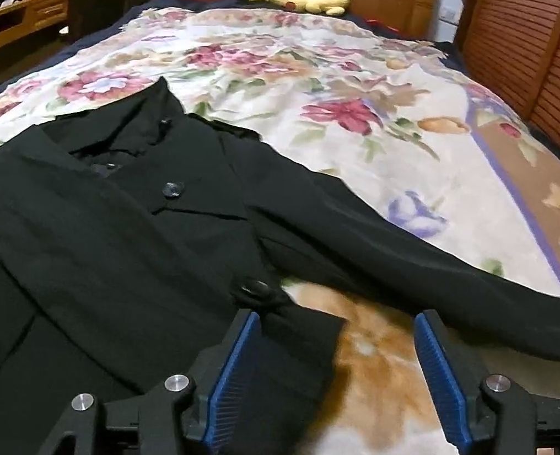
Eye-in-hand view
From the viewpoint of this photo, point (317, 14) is 123.1 cm away.
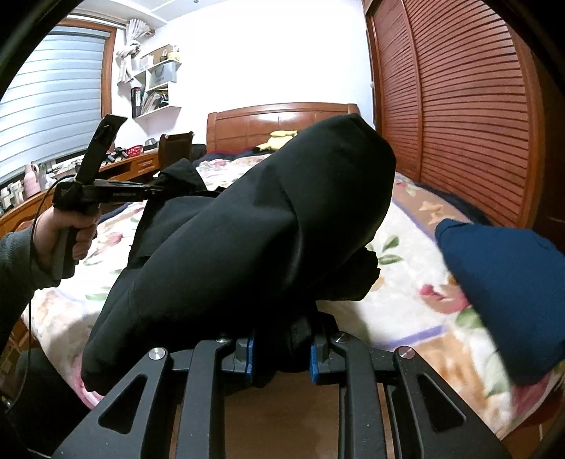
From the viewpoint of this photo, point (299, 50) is 140.2 cm away.
